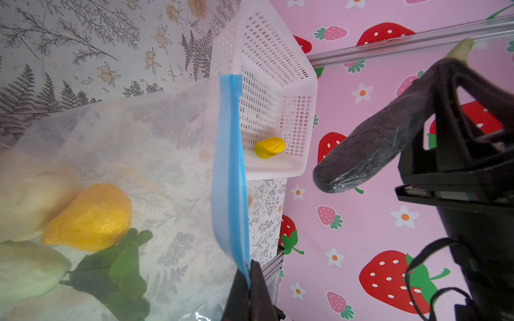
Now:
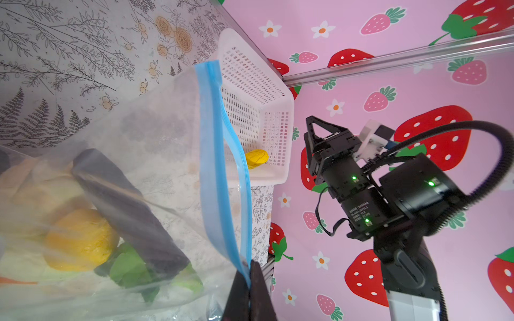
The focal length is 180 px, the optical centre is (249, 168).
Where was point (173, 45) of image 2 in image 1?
[185, 8]
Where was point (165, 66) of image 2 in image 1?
[175, 33]
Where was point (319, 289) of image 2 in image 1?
[330, 285]
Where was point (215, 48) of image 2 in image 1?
[232, 15]
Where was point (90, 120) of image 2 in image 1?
[87, 95]
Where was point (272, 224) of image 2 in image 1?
[284, 216]
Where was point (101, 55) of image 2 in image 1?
[98, 13]
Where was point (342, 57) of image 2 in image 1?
[376, 33]
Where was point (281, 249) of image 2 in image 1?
[291, 243]
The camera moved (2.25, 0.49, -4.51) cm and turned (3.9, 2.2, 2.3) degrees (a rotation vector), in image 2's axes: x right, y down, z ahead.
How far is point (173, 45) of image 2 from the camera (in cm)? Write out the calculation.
Match in image 1: (185, 8)
Lens distortion: small, but non-square pixels can throw off triangulation
Depth by eye ≈ 34.2 cm
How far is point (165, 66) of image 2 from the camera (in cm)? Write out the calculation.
Match in image 1: (175, 33)
Lens distortion: small, but non-square pixels can throw off triangulation
Depth by eye ≈ 33.2 cm
